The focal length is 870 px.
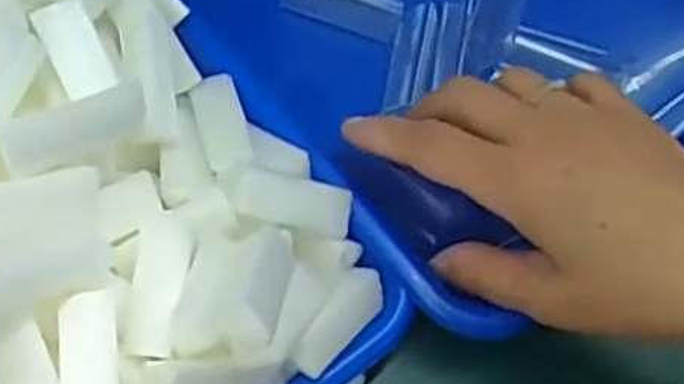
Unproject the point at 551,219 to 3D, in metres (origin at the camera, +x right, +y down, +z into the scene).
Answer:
(0.068, 0.009, 0.288)

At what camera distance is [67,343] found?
0.876ft

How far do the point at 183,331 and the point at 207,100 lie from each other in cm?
10.9

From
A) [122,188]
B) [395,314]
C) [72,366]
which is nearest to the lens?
[72,366]

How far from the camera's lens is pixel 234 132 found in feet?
1.07

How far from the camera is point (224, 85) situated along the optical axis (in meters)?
0.34

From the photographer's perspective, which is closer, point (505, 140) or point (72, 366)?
point (72, 366)

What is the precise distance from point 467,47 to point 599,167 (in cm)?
11.6

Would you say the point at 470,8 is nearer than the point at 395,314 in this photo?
No

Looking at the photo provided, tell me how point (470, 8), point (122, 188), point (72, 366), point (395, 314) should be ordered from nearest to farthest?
point (72, 366), point (122, 188), point (395, 314), point (470, 8)

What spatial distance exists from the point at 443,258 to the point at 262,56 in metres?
0.12

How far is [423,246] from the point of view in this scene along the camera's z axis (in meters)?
0.34

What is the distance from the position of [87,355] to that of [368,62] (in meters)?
0.19

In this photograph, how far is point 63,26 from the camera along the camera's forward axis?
0.28 m

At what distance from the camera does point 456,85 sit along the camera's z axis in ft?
1.11

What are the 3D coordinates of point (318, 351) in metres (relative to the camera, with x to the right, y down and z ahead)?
(-0.008, 0.054, 0.295)

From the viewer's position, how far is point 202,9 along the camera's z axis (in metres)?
0.38

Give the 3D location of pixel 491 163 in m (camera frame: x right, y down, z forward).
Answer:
(0.050, -0.010, 0.298)

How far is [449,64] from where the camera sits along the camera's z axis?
382mm

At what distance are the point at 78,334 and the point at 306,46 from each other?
17.6cm

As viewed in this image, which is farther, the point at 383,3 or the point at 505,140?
the point at 383,3

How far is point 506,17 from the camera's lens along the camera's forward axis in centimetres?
39.0
